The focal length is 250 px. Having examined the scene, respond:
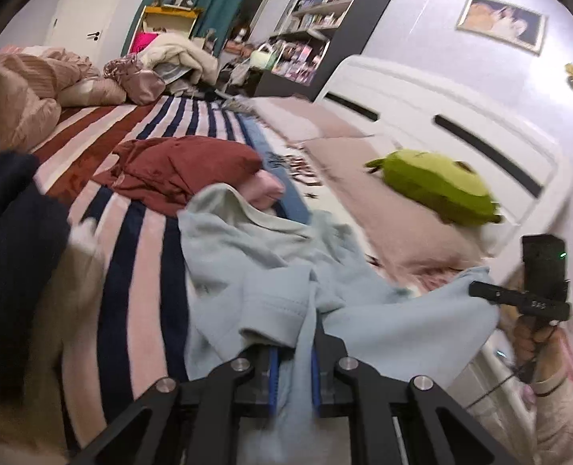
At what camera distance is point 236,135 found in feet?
2.71

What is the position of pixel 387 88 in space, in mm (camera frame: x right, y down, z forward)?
(509, -752, 1020)

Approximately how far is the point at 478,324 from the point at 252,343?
239 mm

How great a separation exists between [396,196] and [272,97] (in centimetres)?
107.7

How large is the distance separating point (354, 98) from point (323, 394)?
4.783ft

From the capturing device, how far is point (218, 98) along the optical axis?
138.1cm

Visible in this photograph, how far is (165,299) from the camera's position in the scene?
0.779ft

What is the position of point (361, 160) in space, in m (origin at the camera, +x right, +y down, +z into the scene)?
(0.245, -0.241, 0.763)

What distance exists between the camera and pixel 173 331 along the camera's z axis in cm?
21.2

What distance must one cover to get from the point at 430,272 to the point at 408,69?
105.6cm

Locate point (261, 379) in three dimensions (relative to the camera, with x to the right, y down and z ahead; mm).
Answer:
(-9, 50, 72)

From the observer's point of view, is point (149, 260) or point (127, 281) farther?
point (149, 260)

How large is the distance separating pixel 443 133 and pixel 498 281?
0.60 m

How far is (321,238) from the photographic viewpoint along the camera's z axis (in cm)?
43.2

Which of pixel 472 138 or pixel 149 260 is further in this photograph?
pixel 472 138

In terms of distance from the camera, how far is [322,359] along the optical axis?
0.08 meters

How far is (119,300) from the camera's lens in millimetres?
208

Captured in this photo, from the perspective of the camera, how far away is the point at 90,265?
0.19m

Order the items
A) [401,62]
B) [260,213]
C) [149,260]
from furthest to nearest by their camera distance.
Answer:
[401,62]
[260,213]
[149,260]

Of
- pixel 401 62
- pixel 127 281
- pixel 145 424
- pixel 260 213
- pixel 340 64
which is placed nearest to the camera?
pixel 145 424

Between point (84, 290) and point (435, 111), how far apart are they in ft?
3.88

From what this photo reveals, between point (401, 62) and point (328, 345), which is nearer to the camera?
point (328, 345)

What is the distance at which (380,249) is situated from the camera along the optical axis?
19.27 inches
